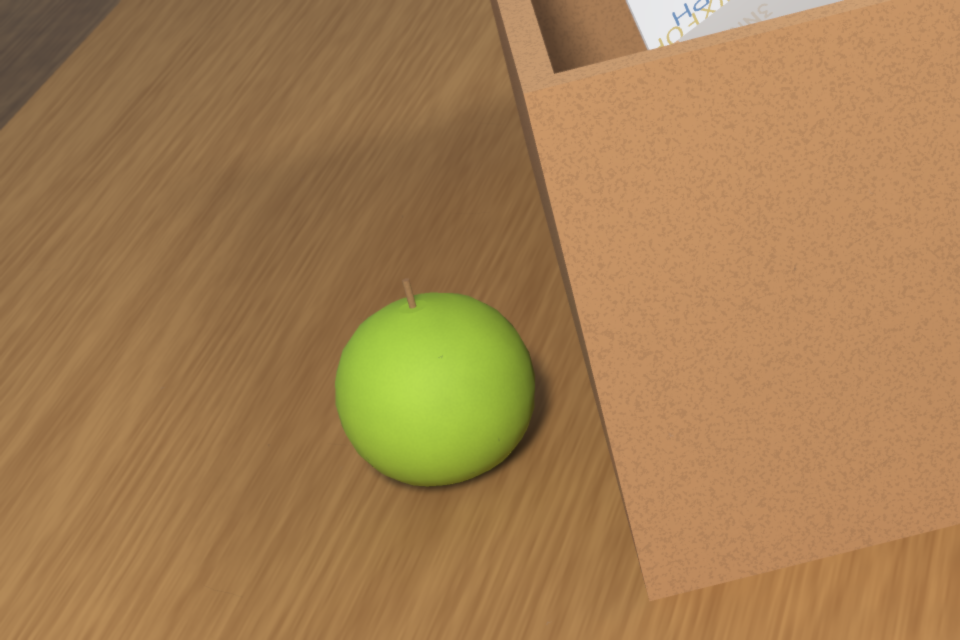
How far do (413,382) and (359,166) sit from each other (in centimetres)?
35.2

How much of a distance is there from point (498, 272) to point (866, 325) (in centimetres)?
31.0

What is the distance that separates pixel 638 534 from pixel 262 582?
0.146 meters

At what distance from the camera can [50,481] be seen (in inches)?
42.06

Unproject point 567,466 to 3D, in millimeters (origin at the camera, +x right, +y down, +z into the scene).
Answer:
(30, 50, 980)

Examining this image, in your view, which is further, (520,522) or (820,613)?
(520,522)

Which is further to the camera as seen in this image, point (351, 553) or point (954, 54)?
point (351, 553)

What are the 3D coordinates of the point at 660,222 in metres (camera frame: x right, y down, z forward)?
(0.052, -0.028, 0.837)

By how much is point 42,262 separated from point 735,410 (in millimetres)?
497

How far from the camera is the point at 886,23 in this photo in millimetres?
818

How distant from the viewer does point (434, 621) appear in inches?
35.69

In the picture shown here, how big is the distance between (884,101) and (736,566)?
0.505 ft

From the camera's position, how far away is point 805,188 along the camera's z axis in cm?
83.6

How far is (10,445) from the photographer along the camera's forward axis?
110.6 centimetres

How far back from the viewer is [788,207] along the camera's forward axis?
2.750 feet

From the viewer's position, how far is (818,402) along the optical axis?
34.01 inches

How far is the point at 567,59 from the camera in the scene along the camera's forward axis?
4.023ft

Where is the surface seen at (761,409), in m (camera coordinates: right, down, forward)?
(0.084, 0.027, 0.863)

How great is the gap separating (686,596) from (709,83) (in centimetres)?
16.4

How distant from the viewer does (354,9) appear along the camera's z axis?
150.4 centimetres
